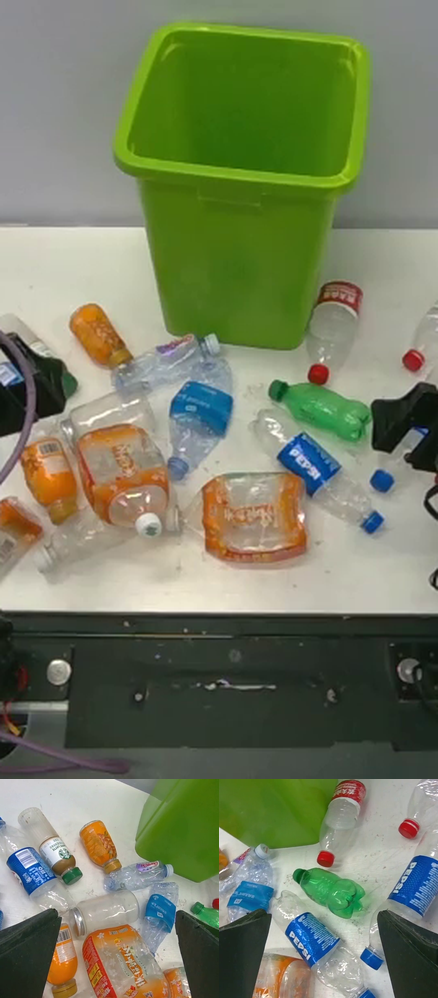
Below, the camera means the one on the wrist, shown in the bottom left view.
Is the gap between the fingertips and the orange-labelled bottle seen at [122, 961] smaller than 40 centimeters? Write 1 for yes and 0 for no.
1
